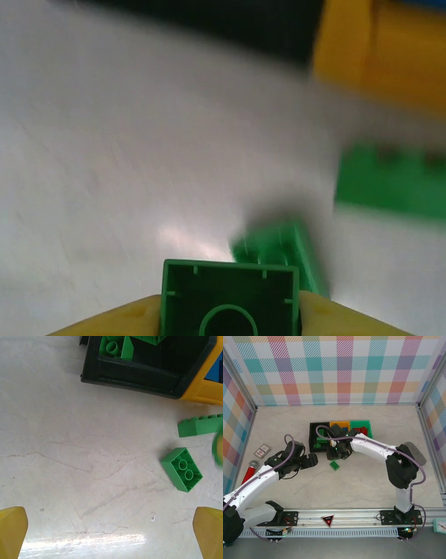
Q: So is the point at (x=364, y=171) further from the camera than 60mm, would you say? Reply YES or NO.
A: YES
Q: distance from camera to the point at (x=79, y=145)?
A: About 197mm.
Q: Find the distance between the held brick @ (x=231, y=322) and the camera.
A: Somewhere near 77mm.
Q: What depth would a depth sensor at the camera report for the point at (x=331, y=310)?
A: Estimated at 77mm.
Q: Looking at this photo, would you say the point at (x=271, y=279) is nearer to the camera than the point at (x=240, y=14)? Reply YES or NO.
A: YES
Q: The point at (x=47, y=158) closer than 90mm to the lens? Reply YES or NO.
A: NO
